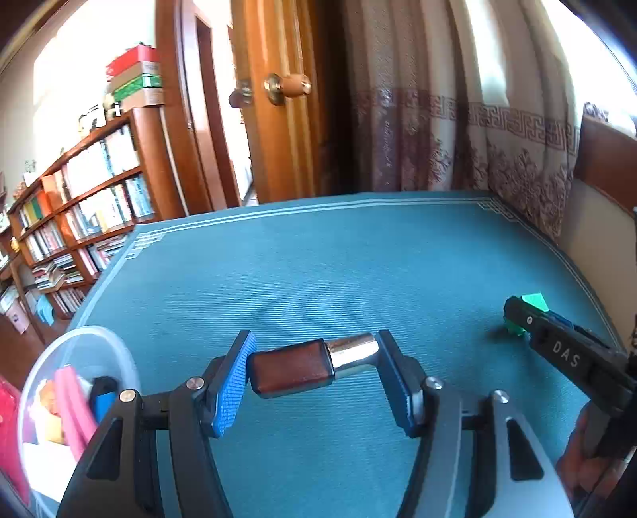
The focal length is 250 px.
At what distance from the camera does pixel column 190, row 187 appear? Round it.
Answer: 106 cm.
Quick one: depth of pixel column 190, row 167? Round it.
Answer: 100 cm.
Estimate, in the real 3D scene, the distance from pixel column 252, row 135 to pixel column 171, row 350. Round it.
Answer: 39 cm.
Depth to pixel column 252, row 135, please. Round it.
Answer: 40 cm.
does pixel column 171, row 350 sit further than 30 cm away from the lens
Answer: Nope.
